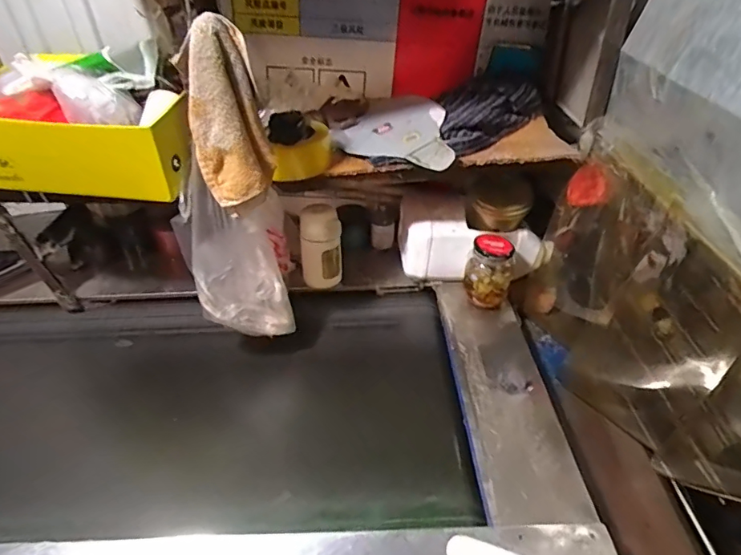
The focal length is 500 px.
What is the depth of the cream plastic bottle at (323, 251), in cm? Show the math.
Edge pixels: (319, 203), (322, 289)
Actual size ≈ 16.2 cm
Apparent size = √((322 − 319)² + (289 − 203)²) = 86 px
Distance = focal length × actual size ÷ apparent size = 500 × 16.2 ÷ 86 = 94.2 cm
